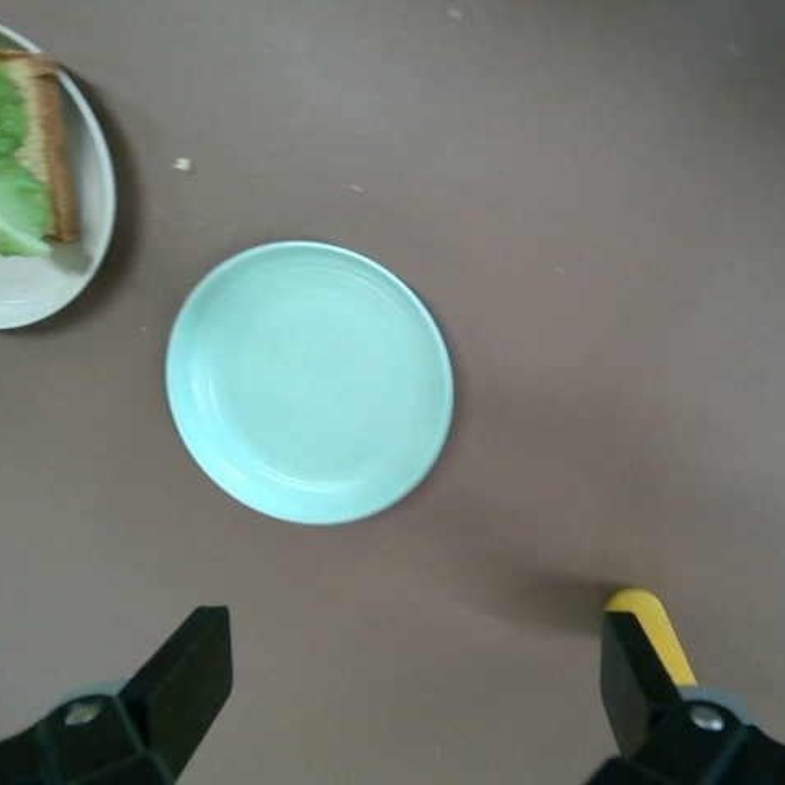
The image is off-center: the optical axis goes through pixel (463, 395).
Estimate the position of the bread slice with respect to the gripper's fingertips: three numbers x, y, z in mm, camera axes x right, y down, z forward. (-256, -261, 224)
